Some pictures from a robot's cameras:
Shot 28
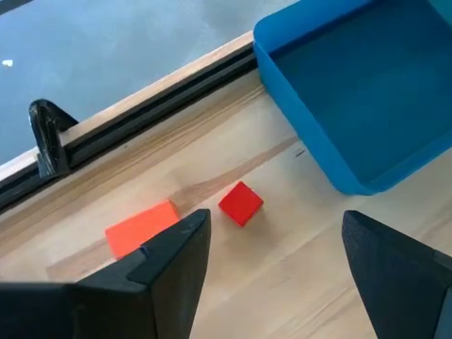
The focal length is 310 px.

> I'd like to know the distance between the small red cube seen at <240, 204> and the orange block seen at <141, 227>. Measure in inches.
3.4
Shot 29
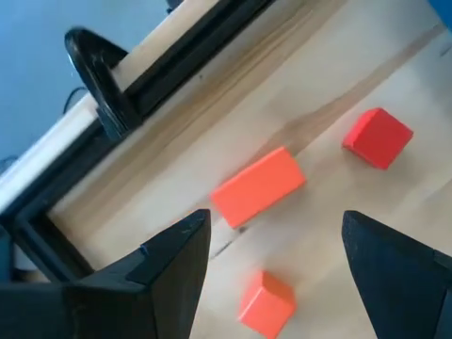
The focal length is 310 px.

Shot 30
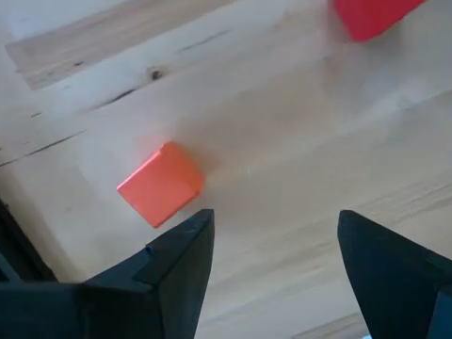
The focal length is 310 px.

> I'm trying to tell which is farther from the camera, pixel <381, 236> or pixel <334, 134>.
pixel <334, 134>
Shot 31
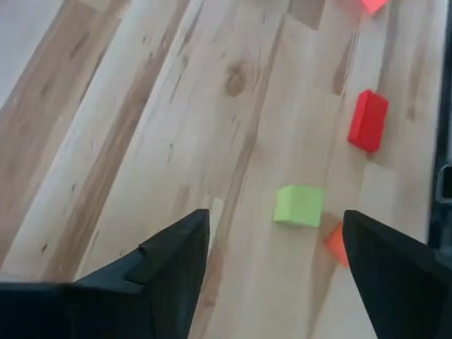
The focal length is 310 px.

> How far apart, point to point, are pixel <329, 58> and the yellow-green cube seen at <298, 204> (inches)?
6.8
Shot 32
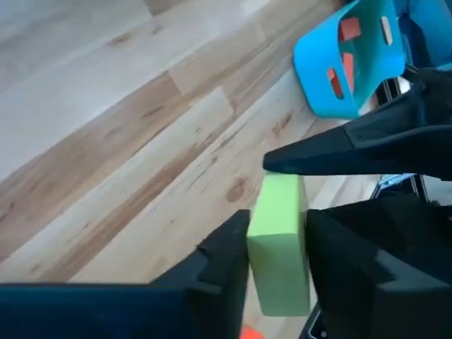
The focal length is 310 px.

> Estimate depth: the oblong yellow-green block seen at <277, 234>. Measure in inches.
3.4
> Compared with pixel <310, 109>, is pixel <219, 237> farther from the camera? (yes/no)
No
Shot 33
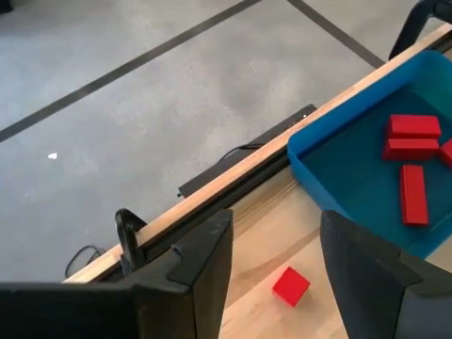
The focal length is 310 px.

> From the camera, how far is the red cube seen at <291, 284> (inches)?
12.3
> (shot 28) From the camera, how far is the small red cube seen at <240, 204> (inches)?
10.5
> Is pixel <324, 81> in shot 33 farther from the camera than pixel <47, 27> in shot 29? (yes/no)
Yes
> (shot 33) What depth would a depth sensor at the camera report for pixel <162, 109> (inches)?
63.5
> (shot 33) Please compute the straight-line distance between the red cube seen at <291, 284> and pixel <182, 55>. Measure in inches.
66.2
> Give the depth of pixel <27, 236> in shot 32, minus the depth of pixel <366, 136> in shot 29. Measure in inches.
1.7
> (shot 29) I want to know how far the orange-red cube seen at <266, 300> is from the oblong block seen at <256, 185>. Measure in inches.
3.2
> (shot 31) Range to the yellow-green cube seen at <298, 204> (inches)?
10.0
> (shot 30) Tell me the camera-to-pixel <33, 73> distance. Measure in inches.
6.7
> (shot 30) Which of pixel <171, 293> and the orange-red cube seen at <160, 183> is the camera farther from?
orange-red cube seen at <160, 183>
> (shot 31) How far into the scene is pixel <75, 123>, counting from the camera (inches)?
9.5
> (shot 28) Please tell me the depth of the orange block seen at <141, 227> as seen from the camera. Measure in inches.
10.5
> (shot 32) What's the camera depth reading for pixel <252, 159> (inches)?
14.7
